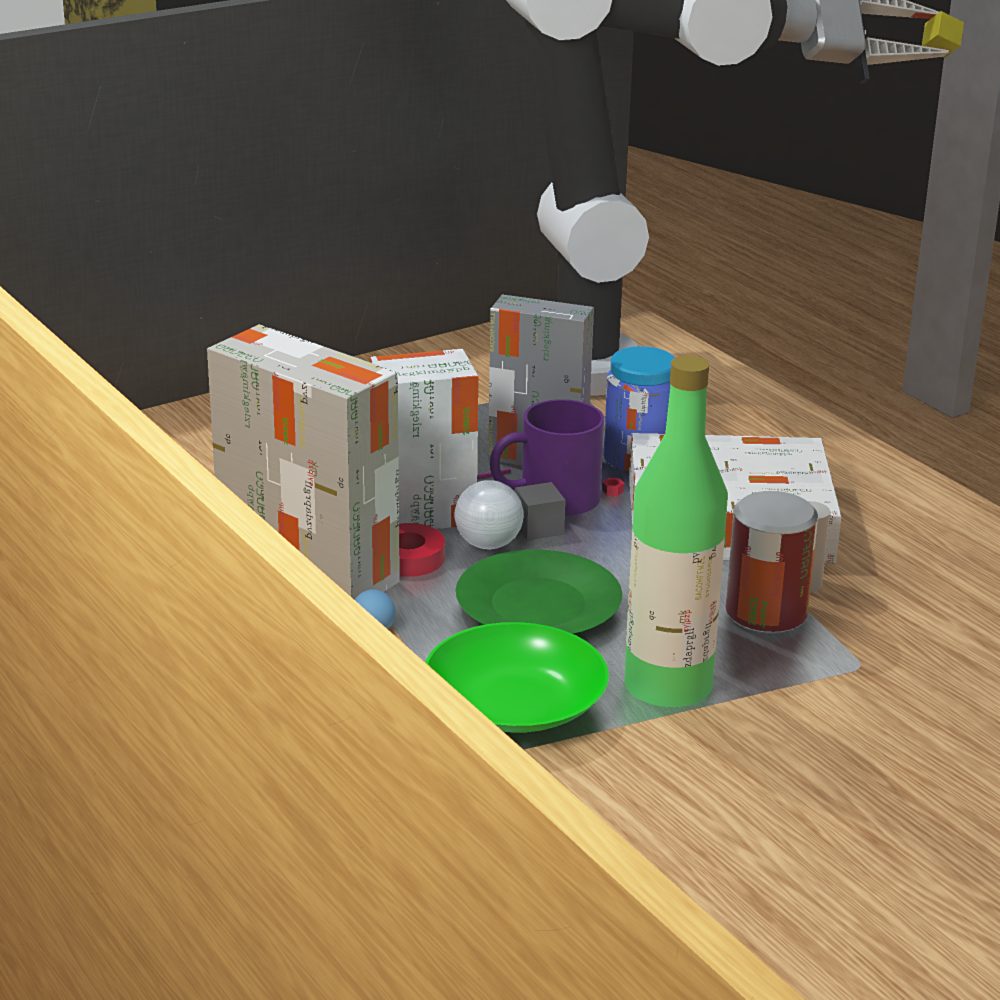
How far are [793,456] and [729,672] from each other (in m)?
0.325

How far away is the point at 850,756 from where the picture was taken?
1.633 m

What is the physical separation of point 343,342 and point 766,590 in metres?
0.708

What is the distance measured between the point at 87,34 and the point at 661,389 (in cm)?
66.2

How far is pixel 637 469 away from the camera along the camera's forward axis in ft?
6.409

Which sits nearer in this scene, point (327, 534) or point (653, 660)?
point (653, 660)

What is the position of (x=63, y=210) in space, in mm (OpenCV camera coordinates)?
(-439, -291, 2018)

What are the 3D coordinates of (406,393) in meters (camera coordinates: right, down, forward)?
(-0.087, -0.099, 1.870)

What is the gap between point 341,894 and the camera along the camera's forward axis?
1137 millimetres

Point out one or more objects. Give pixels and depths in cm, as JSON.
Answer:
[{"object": "box", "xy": [311, 450], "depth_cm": 176.0}]

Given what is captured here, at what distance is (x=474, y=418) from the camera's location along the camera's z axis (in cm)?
190.0

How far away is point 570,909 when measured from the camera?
2.992 feet

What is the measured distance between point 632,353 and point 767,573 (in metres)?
0.365

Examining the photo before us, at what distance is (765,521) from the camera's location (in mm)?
1748

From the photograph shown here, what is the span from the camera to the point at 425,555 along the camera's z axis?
73.49 inches

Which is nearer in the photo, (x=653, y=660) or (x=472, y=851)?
(x=472, y=851)

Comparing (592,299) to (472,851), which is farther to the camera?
(592,299)

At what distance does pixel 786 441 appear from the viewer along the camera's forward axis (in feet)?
6.600
